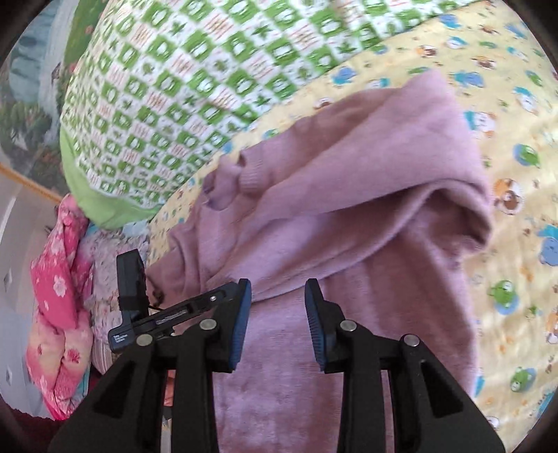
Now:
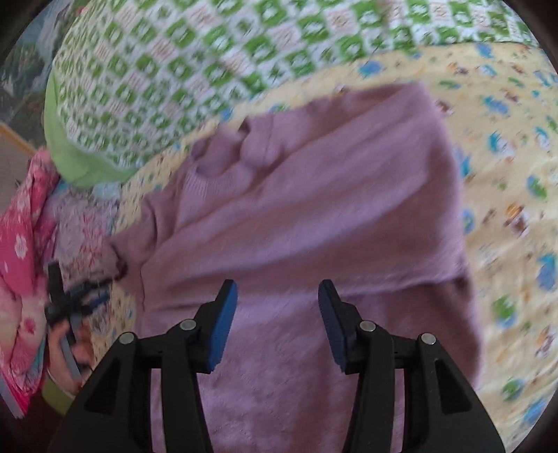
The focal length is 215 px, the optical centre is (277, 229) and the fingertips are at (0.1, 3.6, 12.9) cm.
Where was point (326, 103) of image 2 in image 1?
[307, 122]
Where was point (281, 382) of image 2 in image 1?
[296, 382]
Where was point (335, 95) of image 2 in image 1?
[315, 111]
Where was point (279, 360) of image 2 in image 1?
[294, 361]
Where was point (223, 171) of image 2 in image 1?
[231, 201]
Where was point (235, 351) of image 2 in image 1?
[257, 356]
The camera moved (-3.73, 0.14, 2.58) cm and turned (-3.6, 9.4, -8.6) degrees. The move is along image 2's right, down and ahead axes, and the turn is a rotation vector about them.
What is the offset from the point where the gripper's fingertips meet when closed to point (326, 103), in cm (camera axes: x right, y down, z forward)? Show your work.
In image 1: (307, 122)
Lens distortion: too large to triangulate
Estimated depth ≈ 21.3 cm
Right of the camera ≈ 5.8 cm
Down from the camera ≈ -14.7 cm
From the fingertips = (right, down, depth) − fingertips = (5.8, -14.7, 21.3) − (0.1, 3.6, 12.9) = (5.7, -18.3, 8.4) cm
Between the fingers? no
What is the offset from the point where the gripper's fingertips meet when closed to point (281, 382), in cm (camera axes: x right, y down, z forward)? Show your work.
In image 1: (296, 382)
Lens distortion: large, but it has little effect on this depth
With the camera's turn undone = (296, 382) rotated by (3.6, -9.4, 8.6) degrees = (239, 362)
Parallax in x = 239 − 281 = -42 px
Pixels from centre = 239 − 277 = -38 px
Depth = (focal length × move right − pixels from centre × move ahead) ÷ parallax = (215 × (-3.73) − (-38) × 2.58) ÷ (-42) = (-801.95 − (-98.04)) ÷ (-42) = -703.91 ÷ (-42) = 16.8 cm
Right of the camera ≈ 0.4 cm
Down from the camera ≈ 14.7 cm
From the fingertips = (right, down, depth) − fingertips = (0.4, 14.7, 16.8) − (0.1, 3.6, 12.9) = (0.3, 11.1, 3.9) cm
Between the fingers? no
